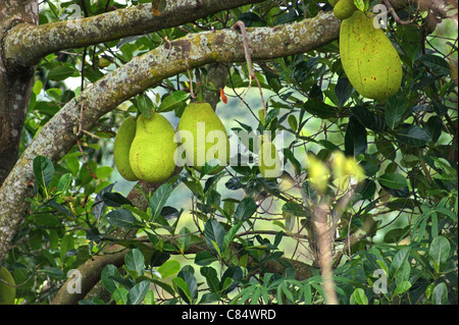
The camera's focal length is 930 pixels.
Wider than 0.5 m? I mean the jackfruit located at (369,58). (yes/no)
No.

Let's figure out how wide the green leaf located at (355,138) is. Give it in m. Just the number.
0.08

Now find how far the jackfruit located at (369,58) is from the green leaf located at (355,138). Give it in m. Just the number.
0.43

